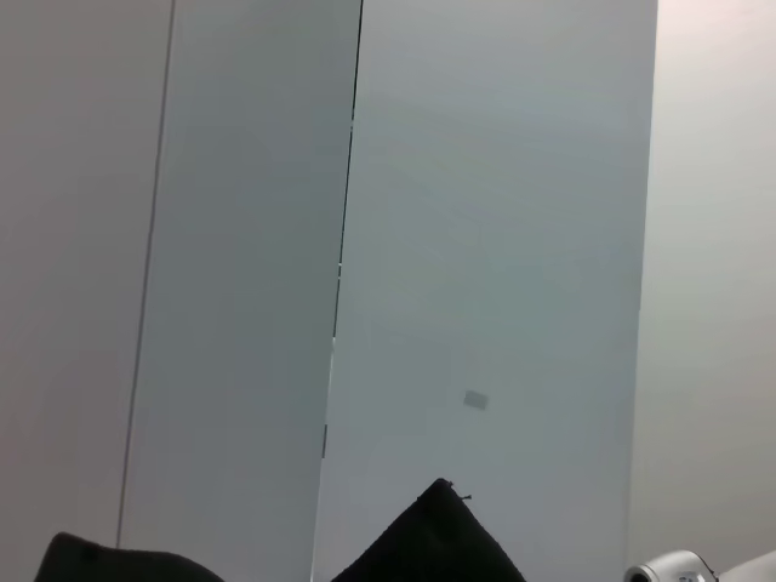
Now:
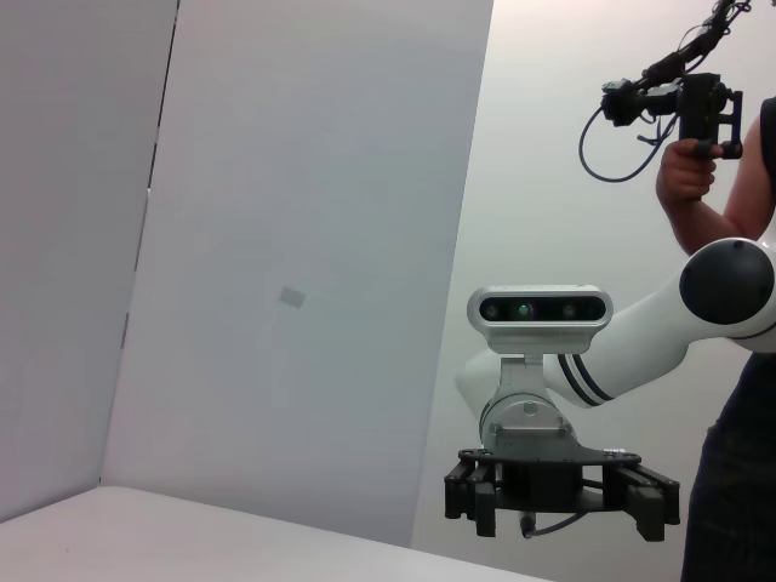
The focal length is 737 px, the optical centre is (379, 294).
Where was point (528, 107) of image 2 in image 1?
[687, 162]
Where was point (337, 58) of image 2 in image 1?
[501, 166]
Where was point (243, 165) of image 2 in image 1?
[419, 276]
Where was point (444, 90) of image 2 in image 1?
[610, 183]
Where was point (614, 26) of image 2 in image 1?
[772, 69]
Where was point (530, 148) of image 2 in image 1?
[694, 203]
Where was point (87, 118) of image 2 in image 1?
[286, 258]
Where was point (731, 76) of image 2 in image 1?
out of view
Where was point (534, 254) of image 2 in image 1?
[710, 312]
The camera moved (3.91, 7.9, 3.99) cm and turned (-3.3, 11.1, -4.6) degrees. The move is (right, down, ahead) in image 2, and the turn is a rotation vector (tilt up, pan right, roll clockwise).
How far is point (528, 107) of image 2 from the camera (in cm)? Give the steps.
Same point in image 1: (687, 162)
Lens distortion: small
Without the rotation = (687, 162) rotated by (3.3, -11.1, 4.6) degrees = (543, 145)
Parallax in y = 145 - 107 = 38 px
Pixels from centre = 145 - 294 = -149 px
Depth = (focal length × move down - pixels from centre × move ahead) / parallax = (737 × 7.9 - (-149) × 3.99) / 38 = (5822.3 - (-594.51)) / 38 = 6416.81 / 38 = 168.9 cm
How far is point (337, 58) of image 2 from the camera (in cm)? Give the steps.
Same point in image 1: (501, 166)
Lens distortion: small
Without the rotation = (501, 166) rotated by (3.3, -11.1, 4.6) degrees = (369, 128)
Parallax in y = 128 - 58 = 70 px
Pixels from centre = 128 - 294 = -166 px
Depth = (focal length × move down - pixels from centre × move ahead) / parallax = (737 × 7.9 - (-166) × 3.99) / 70 = (5822.3 - (-662.34)) / 70 = 6484.64 / 70 = 92.6 cm
